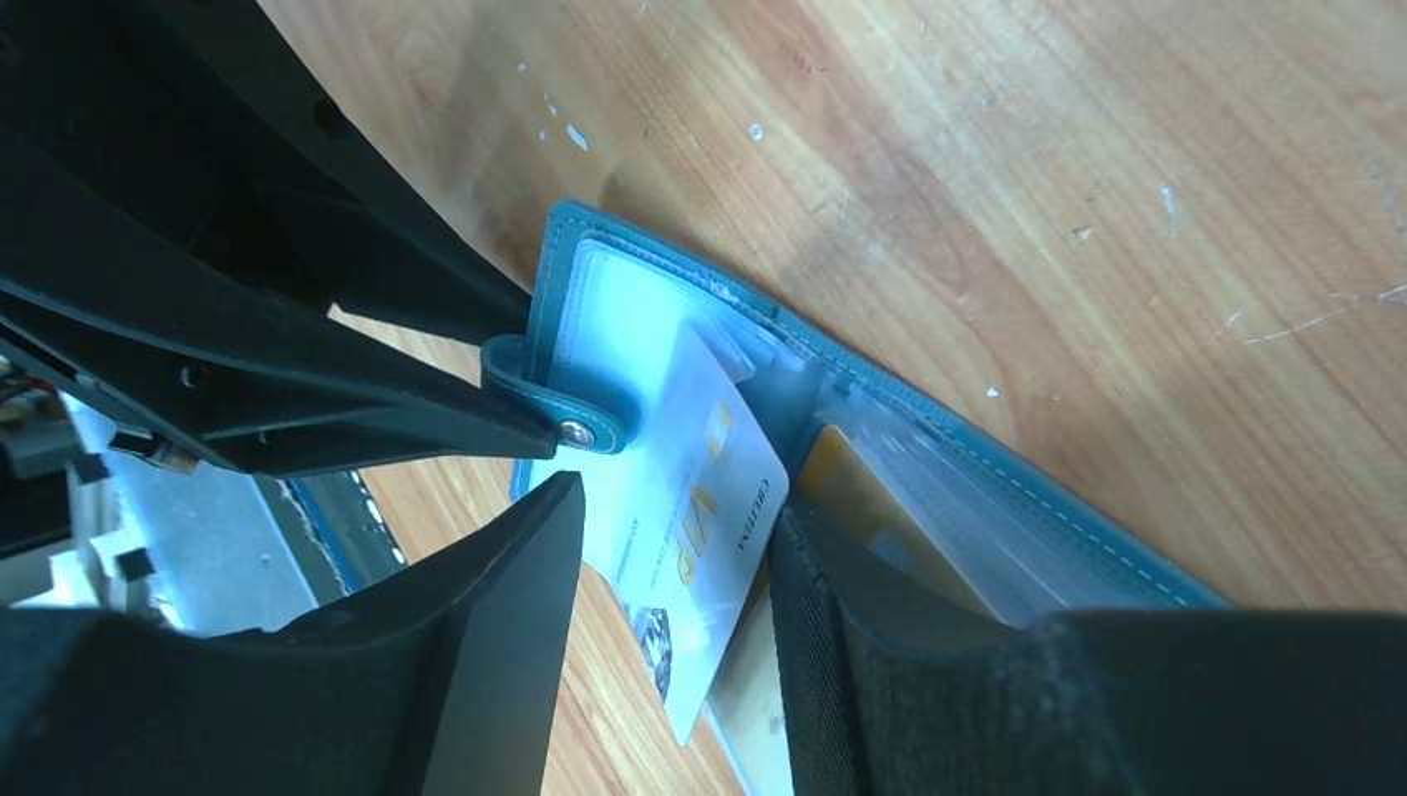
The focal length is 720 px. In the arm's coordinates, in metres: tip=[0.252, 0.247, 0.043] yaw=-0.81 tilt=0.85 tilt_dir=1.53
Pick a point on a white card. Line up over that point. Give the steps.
White card: at (686, 493)
Where the gripper would land: (704, 469)
Error right in the image ≈ -0.007 m
Error up in the image ≈ -0.009 m
Image right, in the arm's axes = (cos(yaw), sin(yaw)) = (cos(-0.81), sin(-0.81)) = (0.689, -0.724)
Image up, in the arm's axes = (-sin(yaw), cos(yaw)) = (0.724, 0.689)
Move = error right × image right + error up × image up = -0.007 × (0.689, -0.724) + (-0.009) × (0.724, 0.689) = (-0.011, -0.001) m
New position = tip + move = (0.252, 0.247) + (-0.011, -0.001) = (0.241, 0.246) m
Distance to move = √((-0.011)² + (-0.001)²) = 0.011 m
Lined up to begin with (within 0.02 m)? 0.011 < 0.02, so yes
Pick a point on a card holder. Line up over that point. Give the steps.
Card holder: at (1042, 554)
Where the gripper would land: (704, 469)
Error right in the image ≈ 0.067 m
Error up in the image ≈ -0.002 m
Image right, in the arm's axes = (cos(yaw), sin(yaw)) = (cos(-0.81), sin(-0.81)) = (0.689, -0.724)
Image up, in the arm's axes = (-sin(yaw), cos(yaw)) = (0.724, 0.689)
Move = error right × image right + error up × image up = 0.067 × (0.689, -0.724) + (-0.002) × (0.724, 0.689) = (0.045, -0.050) m
New position = tip + move = (0.252, 0.247) + (0.045, -0.050) = (0.297, 0.197) m
Distance to move = √(0.045² + (-0.050)²) = 0.067 m
Lined up to begin with (within 0.02 m)? 0.067 ≥ 0.02, so no
